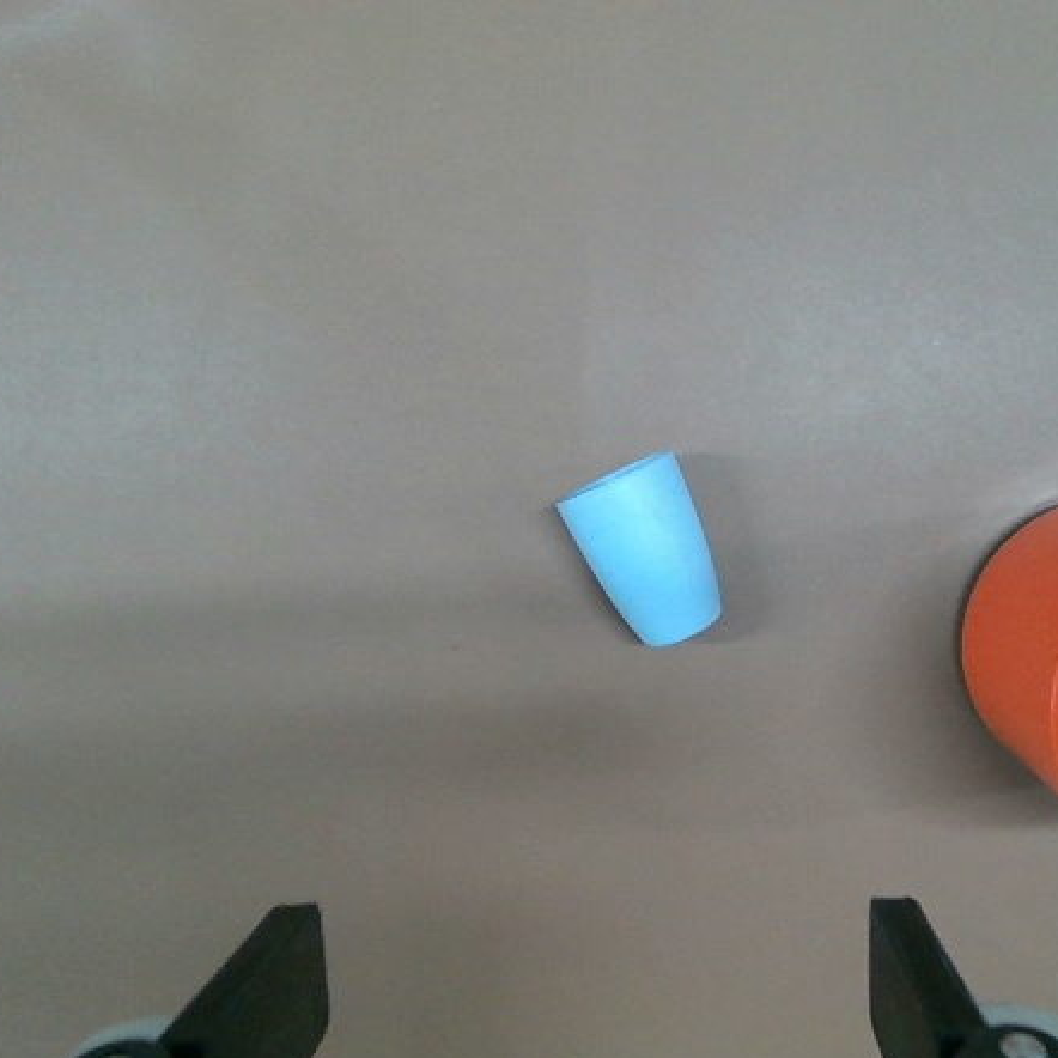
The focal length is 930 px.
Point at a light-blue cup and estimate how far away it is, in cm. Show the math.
Location: (635, 525)
Endpoints: (613, 475), (693, 636)
Size in pixels = sqrt((693 - 613)**2 + (636 - 475)**2) = 180 px
Physical size ~ 10.8 cm
Depth = focal length * physical size / size in pixels = 930 * 10.8 / 180 = 55.8 cm
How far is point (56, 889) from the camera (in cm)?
66.2
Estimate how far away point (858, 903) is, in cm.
62.6
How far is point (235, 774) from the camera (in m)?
0.641
